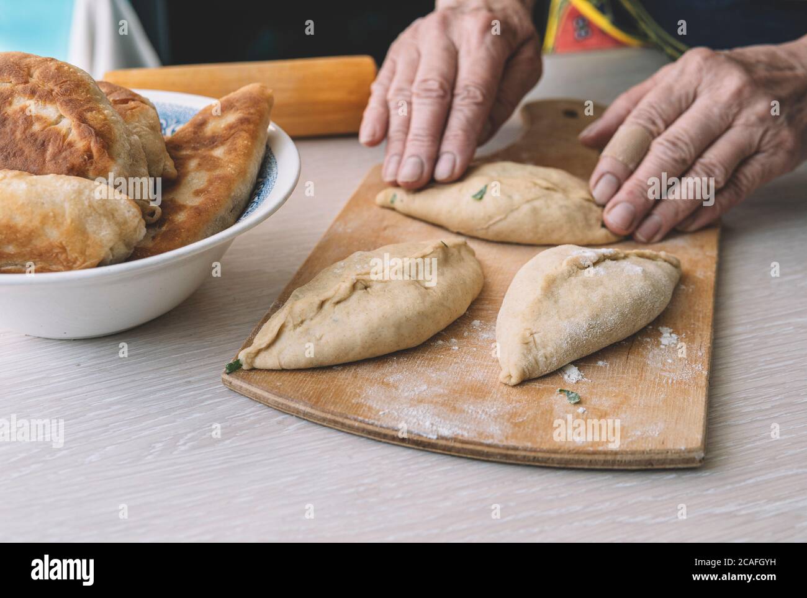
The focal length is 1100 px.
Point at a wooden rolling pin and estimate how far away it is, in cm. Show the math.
Location: (288, 80)
Opposite edges: (104, 75), (368, 97)
Apparent span = sqrt((368 - 104)^2 + (97 - 75)^2) = 265 px
Actual span ≈ 19.8 cm
Depth = focal length * actual span / apparent span = 1100 * 19.8 / 265 = 82.2 cm
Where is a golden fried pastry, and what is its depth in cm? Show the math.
Location: (212, 170)
Opposite edges: (162, 252), (261, 85)
Apparent span = sqrt((261 - 162)^2 + (252 - 85)^2) = 194 px
Actual span ≈ 10.5 cm
Depth = focal length * actual span / apparent span = 1100 * 10.5 / 194 = 59.5 cm
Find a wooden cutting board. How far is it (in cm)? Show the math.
Location: (468, 366)
Opposite edges: (250, 338), (706, 361)
Apparent span = sqrt((706 - 250)^2 + (361 - 338)^2) = 457 px
Actual span ≈ 23.0 cm
Depth = focal length * actual span / apparent span = 1100 * 23.0 / 457 = 55.4 cm
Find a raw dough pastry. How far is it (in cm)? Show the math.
Location: (508, 205)
Opposite edges: (378, 196), (600, 213)
Apparent span = sqrt((600 - 378)^2 + (213 - 196)^2) = 223 px
Actual span ≈ 13.9 cm
Depth = focal length * actual span / apparent span = 1100 * 13.9 / 223 = 68.6 cm
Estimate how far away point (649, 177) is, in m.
0.685
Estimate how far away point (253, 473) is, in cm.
51.7
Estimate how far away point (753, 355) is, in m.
0.592
